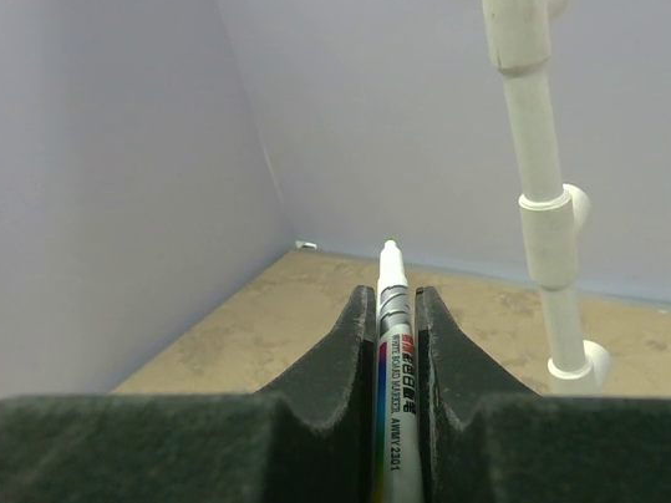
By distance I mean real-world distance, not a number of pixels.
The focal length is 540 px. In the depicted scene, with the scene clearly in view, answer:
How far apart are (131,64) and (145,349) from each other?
1.478 feet

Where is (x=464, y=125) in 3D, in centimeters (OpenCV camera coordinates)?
(18.8, -18.3, 76.1)

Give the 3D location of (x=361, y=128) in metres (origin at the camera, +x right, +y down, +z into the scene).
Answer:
(0.045, -0.201, 0.887)

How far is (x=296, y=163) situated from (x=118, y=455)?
39.84 inches

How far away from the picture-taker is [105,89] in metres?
0.83

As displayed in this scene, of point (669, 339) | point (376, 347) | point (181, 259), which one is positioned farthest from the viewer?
point (181, 259)

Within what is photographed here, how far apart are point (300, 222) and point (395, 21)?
472 mm

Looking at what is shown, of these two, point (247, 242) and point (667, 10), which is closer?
point (667, 10)

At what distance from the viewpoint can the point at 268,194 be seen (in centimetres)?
108.9

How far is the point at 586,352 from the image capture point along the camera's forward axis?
1.310 ft

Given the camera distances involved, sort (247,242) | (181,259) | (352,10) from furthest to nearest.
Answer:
(247,242), (181,259), (352,10)

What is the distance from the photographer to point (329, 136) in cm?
94.3

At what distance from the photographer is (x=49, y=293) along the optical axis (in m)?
0.81

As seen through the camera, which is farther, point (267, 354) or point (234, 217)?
point (234, 217)

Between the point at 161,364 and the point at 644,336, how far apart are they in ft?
2.33

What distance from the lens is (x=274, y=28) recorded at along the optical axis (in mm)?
896

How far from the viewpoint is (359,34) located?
79.8 centimetres

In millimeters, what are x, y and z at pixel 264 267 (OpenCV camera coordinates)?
(-136, 30, 1093)

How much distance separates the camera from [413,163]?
855 mm

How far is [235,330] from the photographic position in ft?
3.00

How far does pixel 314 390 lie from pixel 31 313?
32.43 inches

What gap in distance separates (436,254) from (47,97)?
2.031ft

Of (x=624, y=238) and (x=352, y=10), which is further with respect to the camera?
(x=352, y=10)
